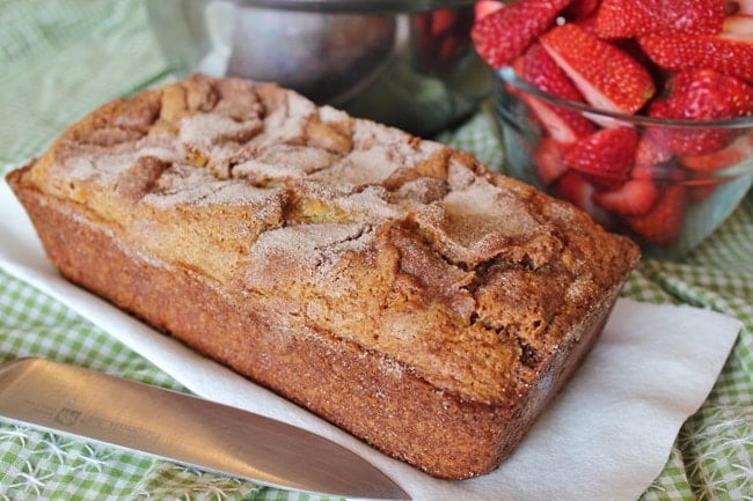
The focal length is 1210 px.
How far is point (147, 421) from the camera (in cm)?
37.1
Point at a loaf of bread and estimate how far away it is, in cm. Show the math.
Location: (333, 260)
Edges: (41, 159), (583, 353)
Size in pixels = √((583 − 41)² + (353 − 159)²) = 576 px
Real size ≈ 18.3 cm
Distance = focal length × real size / size in pixels = 1210 × 18.3 / 576 = 38.4 cm
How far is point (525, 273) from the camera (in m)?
0.367
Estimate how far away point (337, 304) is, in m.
0.363
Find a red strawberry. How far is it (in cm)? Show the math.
Location: (599, 70)
Edges: (548, 31), (645, 102)
Size in pixels = √((645 − 548)² + (102 − 31)²) = 120 px
Real size ≈ 4.3 cm
Distance = focal length × real size / size in pixels = 1210 × 4.3 / 120 = 43.4 cm
